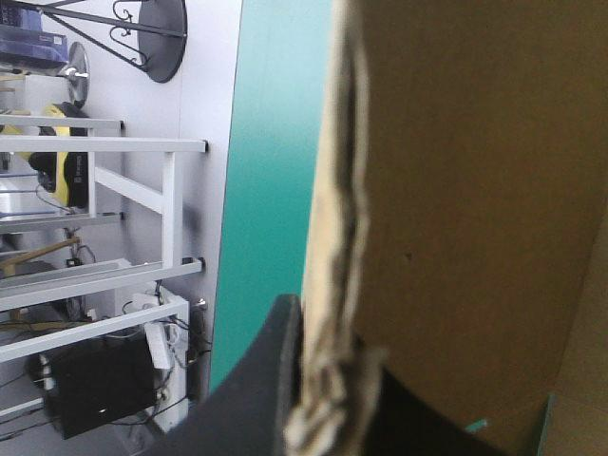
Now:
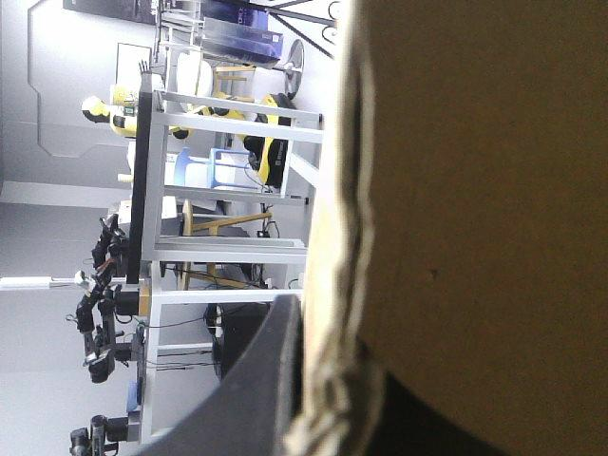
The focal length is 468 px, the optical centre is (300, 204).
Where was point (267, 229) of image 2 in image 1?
[78, 256]
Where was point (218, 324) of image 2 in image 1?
[47, 375]
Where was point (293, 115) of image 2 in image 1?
[88, 124]
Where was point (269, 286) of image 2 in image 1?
[94, 318]
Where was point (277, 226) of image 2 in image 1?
[91, 250]
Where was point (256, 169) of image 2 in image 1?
[52, 190]
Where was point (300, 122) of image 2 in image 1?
[99, 131]
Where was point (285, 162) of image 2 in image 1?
[88, 177]
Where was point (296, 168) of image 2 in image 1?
[104, 182]
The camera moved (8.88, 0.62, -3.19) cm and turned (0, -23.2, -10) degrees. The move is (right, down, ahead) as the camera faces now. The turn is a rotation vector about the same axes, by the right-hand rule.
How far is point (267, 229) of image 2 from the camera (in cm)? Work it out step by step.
Match in image 1: (78, 256)
Lens distortion: small
With the camera's turn undone = (78, 256) rotated by (0, 23.2, 10) degrees = (276, 231)
Parallax in x = 276 - 267 = 9 px, too small to triangulate
Estimated depth: about 366.2 cm
